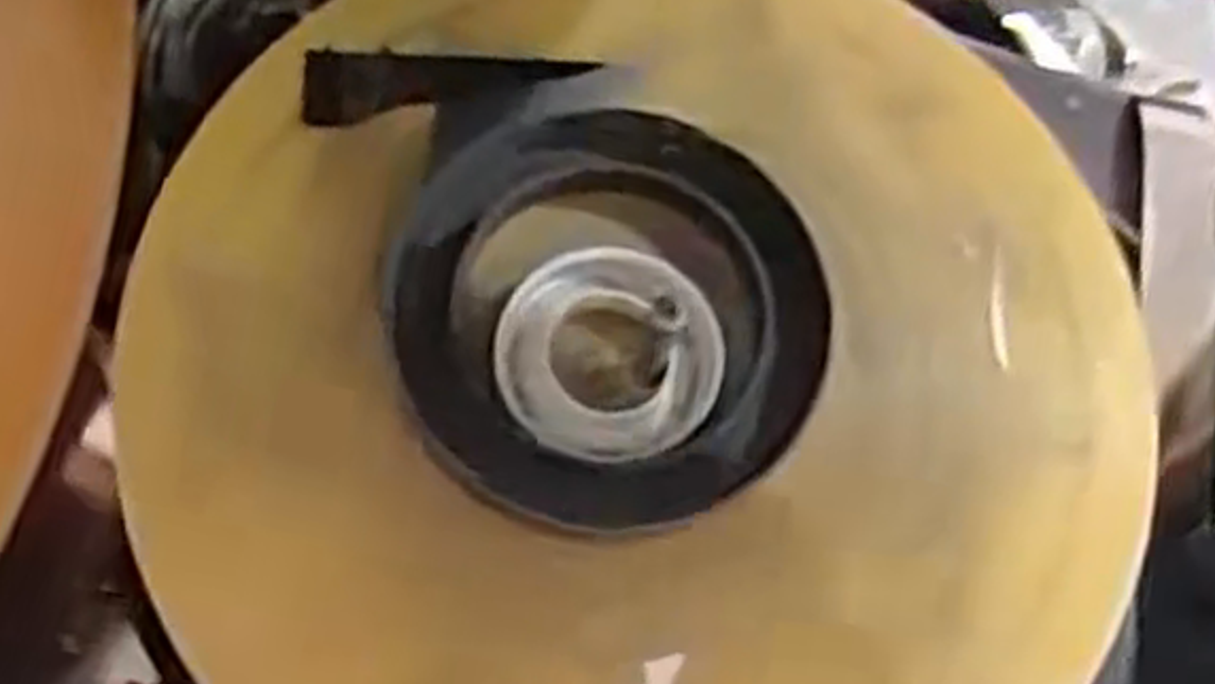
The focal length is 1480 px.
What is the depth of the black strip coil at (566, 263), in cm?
49.3
